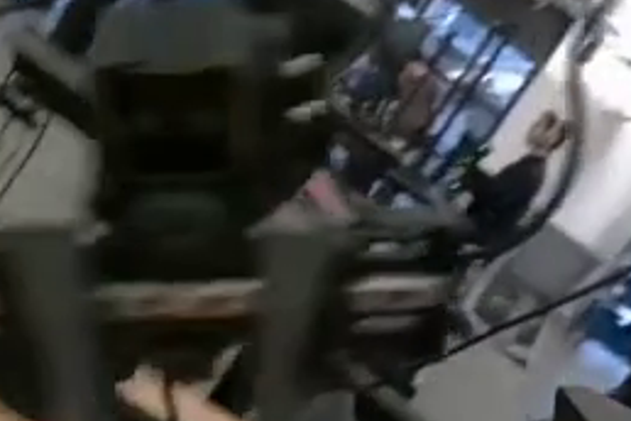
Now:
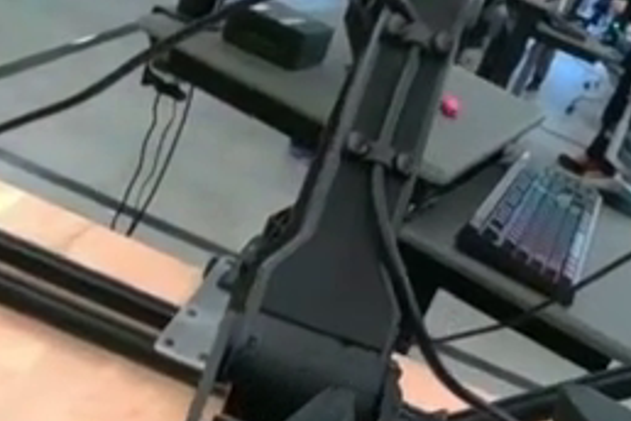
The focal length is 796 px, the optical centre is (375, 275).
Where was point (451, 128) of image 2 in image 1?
[310, 216]
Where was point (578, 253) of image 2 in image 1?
hidden
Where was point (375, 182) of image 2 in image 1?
moved
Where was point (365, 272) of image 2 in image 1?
moved
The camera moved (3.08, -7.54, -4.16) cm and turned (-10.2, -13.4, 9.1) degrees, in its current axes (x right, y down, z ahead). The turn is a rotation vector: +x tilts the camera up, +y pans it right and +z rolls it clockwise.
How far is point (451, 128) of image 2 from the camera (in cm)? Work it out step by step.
Same point in image 1: (310, 216)
Lens distortion: small
With the camera's turn undone = (310, 216) rotated by (10.2, 13.4, -9.1) degrees = (477, 65)
Disparity in y = 65 - 128 = -63 px
Pixels from centre = 65 - 275 = -210 px
Depth = (focal length × move down - pixels from centre × move ahead) / disparity = (796 × (-7.54) - (-210) × (-4.16)) / (-63) = (-6001.84 - 873.6) / (-63) = -6875.44 / (-63) = 109.1 cm
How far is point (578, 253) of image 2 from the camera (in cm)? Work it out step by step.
Same point in image 1: hidden, so can't triangulate
Depth ≈ 101.3 cm
